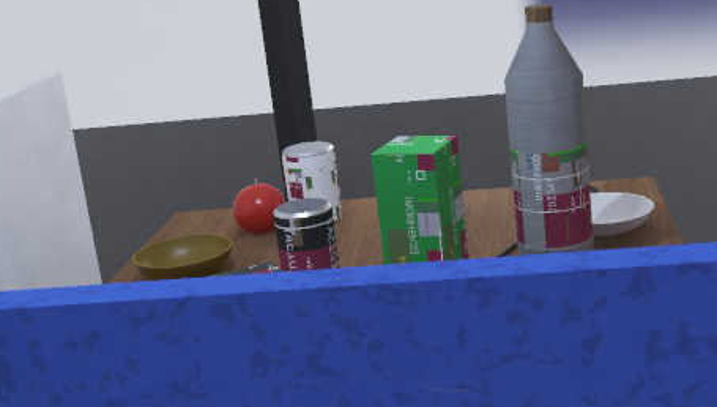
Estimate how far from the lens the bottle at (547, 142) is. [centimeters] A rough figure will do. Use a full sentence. The distance from the camera to the bottle at (547, 142) is 121 centimeters.
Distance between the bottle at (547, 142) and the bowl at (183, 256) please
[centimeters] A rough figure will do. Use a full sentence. The distance separating the bottle at (547, 142) and the bowl at (183, 256) is roughly 53 centimeters.
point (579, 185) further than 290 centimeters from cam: No.
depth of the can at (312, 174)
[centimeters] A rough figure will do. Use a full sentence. The scene depth at the can at (312, 174) is 155 centimeters.
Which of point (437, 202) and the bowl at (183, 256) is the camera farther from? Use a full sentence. Out of point (437, 202) and the bowl at (183, 256), the one further from the camera is the bowl at (183, 256).
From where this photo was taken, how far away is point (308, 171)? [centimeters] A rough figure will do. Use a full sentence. Point (308, 171) has a depth from the camera of 155 centimeters.
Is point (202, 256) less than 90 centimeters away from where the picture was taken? No.
